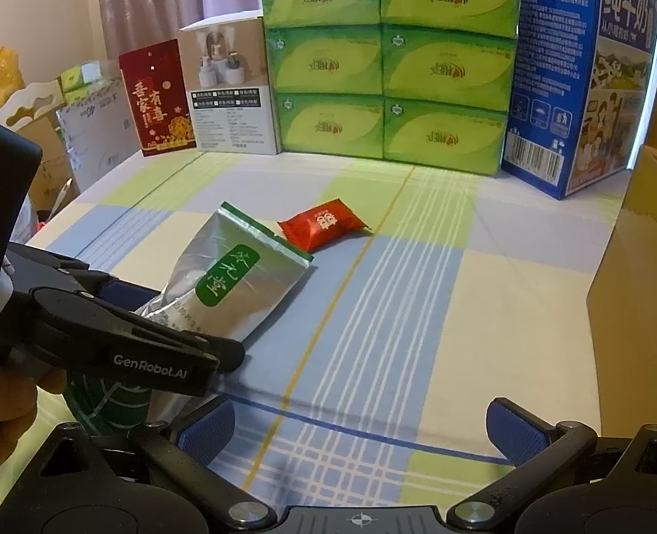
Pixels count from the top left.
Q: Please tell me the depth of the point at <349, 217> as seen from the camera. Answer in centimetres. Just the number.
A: 31.9
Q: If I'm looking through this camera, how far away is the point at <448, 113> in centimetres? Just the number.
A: 37.4
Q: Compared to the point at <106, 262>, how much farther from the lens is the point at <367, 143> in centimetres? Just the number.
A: 9.6
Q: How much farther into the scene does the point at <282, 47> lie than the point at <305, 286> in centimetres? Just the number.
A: 10.1
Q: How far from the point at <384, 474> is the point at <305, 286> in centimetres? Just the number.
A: 15.0
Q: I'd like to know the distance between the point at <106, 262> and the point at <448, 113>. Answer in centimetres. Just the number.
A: 37.8
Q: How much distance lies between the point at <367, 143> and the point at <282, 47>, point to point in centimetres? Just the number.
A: 15.2
